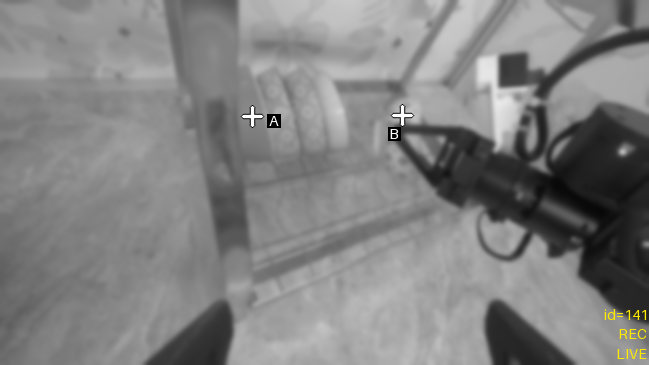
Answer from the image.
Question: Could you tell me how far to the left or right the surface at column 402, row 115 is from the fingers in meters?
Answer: 0.052 to the right

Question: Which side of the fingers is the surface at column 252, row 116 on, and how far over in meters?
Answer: 0.117 to the left

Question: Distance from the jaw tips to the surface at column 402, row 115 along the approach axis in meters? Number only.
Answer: 0.245

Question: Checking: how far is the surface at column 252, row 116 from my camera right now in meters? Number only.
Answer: 0.290

